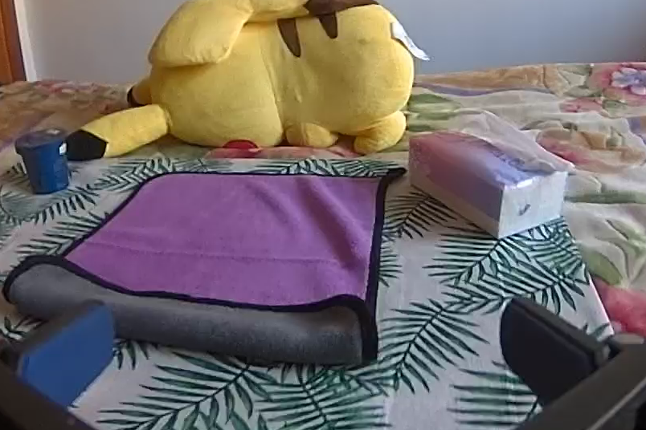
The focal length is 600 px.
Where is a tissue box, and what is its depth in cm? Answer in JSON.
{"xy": [509, 190], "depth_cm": 51.3}
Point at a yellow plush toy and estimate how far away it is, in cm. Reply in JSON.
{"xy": [316, 66], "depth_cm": 81.1}
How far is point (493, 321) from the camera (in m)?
0.419
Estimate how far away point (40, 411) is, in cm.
6.7
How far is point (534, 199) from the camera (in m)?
0.531
